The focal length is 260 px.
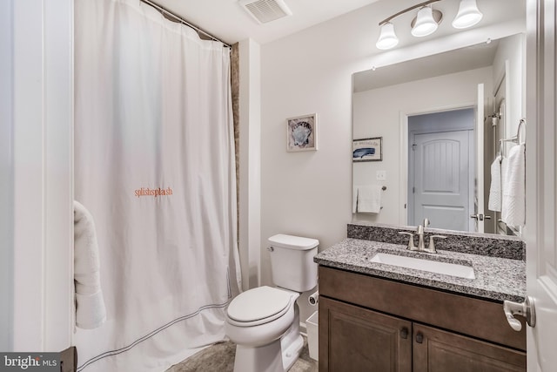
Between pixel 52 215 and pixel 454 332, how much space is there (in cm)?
137

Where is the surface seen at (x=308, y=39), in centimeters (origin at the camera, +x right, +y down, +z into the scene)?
(24, -115, 202)

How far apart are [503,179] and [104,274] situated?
222 cm

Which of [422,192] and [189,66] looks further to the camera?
[189,66]

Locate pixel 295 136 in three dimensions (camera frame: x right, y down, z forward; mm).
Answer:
(137, -399, 2074)

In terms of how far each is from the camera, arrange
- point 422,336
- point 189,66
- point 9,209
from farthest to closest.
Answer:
1. point 189,66
2. point 422,336
3. point 9,209

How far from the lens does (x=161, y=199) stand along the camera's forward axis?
175 centimetres

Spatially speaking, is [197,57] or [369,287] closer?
[369,287]

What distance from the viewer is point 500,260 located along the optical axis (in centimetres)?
133

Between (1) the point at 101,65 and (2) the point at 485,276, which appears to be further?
(1) the point at 101,65

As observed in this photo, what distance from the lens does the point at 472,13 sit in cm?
138

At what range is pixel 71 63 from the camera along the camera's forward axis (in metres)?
0.42

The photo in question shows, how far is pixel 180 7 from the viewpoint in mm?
1788

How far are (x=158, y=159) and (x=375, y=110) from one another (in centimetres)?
151

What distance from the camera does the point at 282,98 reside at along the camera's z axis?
2.16 metres

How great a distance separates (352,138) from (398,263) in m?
0.87

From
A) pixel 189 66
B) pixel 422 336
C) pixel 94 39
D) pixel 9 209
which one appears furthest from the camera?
pixel 189 66

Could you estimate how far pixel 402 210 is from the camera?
1.68 m

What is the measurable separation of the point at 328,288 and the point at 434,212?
82cm

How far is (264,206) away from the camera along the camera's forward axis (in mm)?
2289

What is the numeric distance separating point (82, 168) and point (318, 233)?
155cm

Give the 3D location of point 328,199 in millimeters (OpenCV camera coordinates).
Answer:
(377, 105, 1941)

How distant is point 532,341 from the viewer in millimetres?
657
